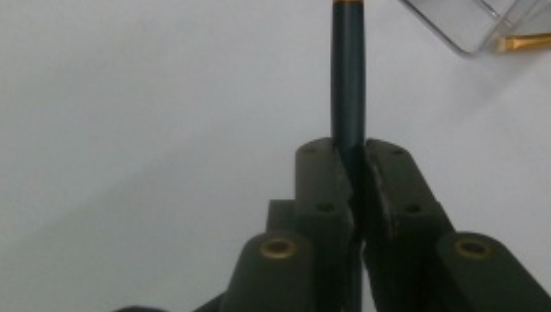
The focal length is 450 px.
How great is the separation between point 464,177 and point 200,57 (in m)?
0.127

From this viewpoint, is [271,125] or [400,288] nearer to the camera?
[400,288]

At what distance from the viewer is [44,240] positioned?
0.157 metres

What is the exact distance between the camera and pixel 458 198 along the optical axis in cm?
18.4

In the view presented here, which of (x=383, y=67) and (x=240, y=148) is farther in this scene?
(x=383, y=67)

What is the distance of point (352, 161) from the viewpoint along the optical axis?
0.300ft

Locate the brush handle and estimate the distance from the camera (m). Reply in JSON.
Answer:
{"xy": [348, 65], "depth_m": 0.092}

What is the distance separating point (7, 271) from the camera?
15.1 cm

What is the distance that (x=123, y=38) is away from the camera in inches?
7.95

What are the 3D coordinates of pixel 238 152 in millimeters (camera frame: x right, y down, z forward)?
(-15, -1, 182)

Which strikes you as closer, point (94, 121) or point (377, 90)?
point (94, 121)

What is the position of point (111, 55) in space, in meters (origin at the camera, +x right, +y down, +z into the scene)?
(-0.070, -0.043, 0.197)

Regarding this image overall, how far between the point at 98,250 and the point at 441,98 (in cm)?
15.9

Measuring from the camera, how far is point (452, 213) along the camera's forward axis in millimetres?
180

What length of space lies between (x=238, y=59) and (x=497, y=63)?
0.133 metres

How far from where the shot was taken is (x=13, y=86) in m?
0.184

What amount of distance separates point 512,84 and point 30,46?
223mm

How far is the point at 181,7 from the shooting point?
0.215 meters
